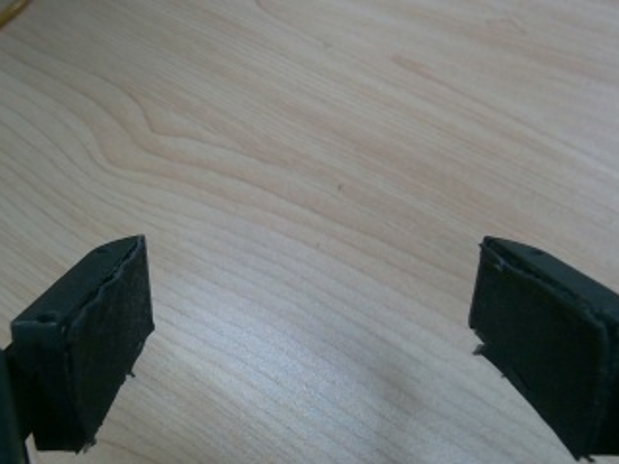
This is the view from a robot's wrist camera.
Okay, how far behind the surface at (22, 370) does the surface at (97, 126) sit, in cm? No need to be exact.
14
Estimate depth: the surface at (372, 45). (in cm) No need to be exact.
23
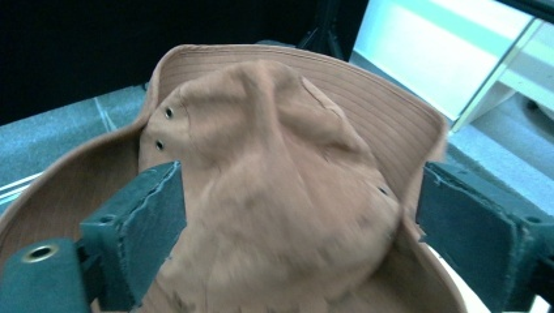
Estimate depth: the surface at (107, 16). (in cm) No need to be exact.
114
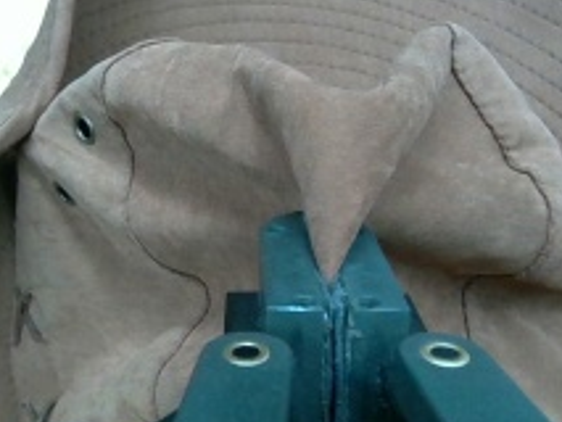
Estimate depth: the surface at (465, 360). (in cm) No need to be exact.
7
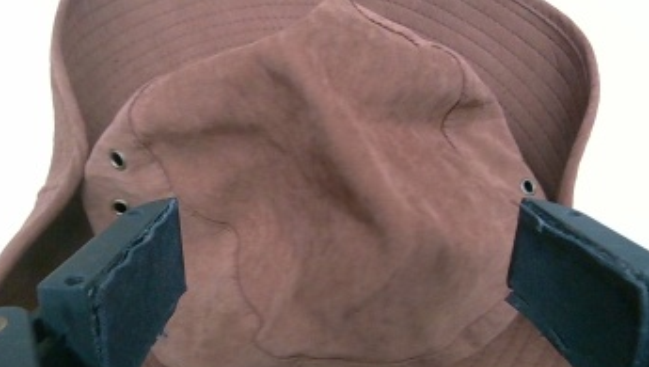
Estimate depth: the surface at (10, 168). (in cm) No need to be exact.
23
